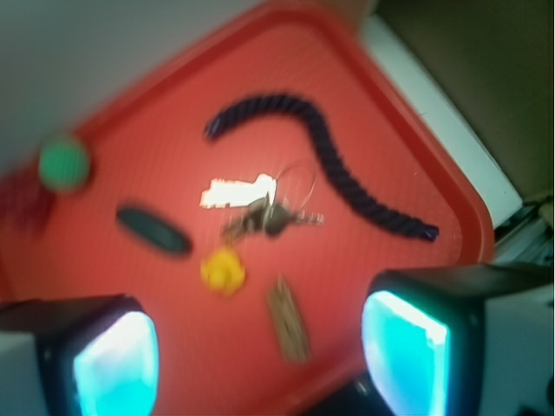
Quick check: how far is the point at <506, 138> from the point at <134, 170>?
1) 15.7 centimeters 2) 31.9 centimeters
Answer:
2
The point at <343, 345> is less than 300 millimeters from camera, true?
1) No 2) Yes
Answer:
2
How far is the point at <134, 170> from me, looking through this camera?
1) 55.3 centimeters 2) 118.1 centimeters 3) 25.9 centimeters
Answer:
3
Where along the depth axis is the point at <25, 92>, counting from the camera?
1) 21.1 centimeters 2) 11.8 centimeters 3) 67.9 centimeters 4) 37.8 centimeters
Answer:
1
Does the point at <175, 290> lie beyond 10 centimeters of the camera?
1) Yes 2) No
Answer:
1
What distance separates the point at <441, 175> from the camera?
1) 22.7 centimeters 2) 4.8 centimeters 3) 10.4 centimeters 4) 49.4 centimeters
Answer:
1
